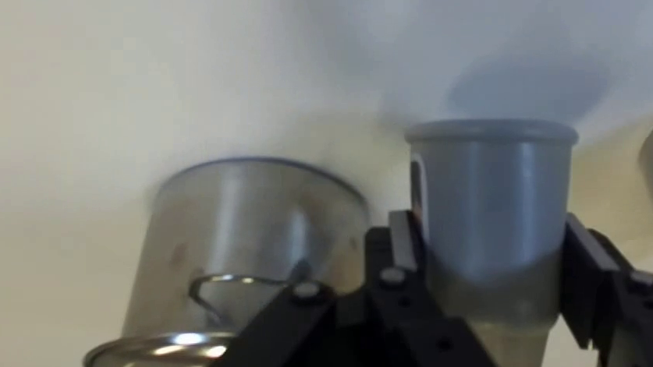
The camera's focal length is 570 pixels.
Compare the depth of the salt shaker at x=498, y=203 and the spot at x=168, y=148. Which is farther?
It's the spot at x=168, y=148.

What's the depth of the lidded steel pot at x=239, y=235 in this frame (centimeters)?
Maybe 19.1 centimetres.

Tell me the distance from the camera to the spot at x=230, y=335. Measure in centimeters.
It's roughly 16.9 centimetres from the lens.

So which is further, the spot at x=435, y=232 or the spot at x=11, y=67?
Looks like the spot at x=11, y=67.

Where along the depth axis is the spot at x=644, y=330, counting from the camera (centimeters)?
Somewhere near 9.6 centimetres.

